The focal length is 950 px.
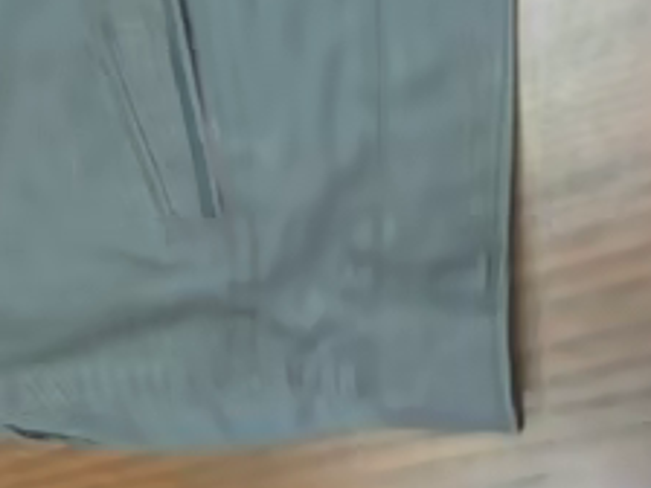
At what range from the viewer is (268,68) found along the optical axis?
30.0 cm

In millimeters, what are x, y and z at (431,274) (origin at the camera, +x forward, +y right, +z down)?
(295, 30, 9)

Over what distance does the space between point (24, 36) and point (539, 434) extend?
0.215 metres

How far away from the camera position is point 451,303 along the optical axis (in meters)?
0.295

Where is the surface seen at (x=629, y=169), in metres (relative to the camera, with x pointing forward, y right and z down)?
(0.275, 0.082, -0.021)

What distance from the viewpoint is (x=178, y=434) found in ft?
1.091

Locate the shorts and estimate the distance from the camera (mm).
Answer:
[33,56], 325 mm

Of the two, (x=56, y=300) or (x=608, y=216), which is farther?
(x=56, y=300)

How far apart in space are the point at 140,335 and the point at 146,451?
43mm

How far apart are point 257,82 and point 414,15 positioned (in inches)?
2.10

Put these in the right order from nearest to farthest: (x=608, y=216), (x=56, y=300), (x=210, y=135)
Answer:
(x=608, y=216), (x=210, y=135), (x=56, y=300)

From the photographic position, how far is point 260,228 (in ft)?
1.017

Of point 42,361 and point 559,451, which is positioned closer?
point 559,451

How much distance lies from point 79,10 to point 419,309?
0.152 meters

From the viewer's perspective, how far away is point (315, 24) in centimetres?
29.3

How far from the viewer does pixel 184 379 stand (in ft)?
1.074

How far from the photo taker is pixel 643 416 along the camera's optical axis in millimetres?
286

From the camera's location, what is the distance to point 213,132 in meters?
0.309
